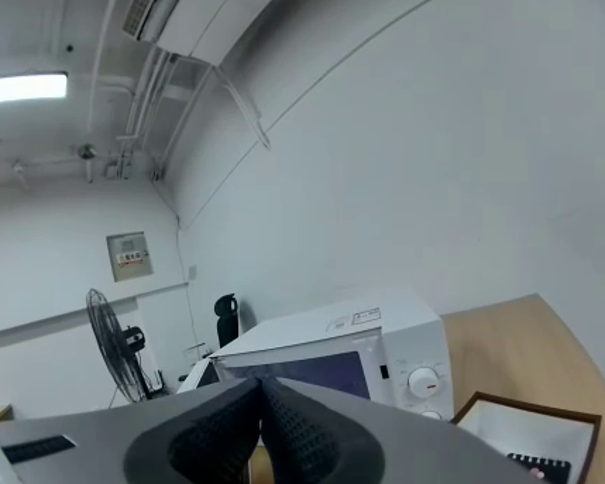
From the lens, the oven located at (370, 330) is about thirty-one centimetres away.
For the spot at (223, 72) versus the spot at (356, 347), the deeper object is the spot at (223, 72).
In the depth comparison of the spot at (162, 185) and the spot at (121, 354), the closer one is the spot at (121, 354).
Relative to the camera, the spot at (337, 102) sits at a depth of one hundred twenty centimetres.
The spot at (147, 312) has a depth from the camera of two hundred seven centimetres.
